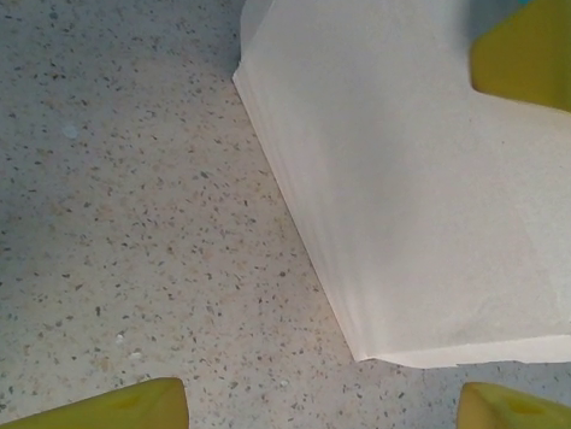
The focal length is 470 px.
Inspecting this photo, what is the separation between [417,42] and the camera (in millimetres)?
173

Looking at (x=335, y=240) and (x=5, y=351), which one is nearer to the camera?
(x=5, y=351)

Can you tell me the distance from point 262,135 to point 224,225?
0.067 m

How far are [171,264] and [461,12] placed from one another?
179 mm

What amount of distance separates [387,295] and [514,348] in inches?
2.77

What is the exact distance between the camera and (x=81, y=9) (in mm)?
279

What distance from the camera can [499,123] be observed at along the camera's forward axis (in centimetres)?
15.3

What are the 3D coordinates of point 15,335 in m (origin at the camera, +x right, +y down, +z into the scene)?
(-0.116, 0.052, 0.205)

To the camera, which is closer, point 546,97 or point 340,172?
point 546,97

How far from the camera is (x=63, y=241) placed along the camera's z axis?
0.229m

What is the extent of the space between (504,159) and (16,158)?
8.53 inches

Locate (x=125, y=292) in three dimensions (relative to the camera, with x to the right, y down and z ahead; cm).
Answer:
(-7.8, 3.8, 23.4)

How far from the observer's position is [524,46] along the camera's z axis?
0.399 ft

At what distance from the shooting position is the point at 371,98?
201 millimetres

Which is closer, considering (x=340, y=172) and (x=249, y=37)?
(x=340, y=172)

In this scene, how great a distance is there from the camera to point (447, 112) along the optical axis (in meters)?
0.168

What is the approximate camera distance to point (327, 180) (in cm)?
25.1

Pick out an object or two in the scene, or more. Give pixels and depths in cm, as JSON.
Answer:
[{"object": "box", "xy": [436, 175], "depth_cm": 18.0}]
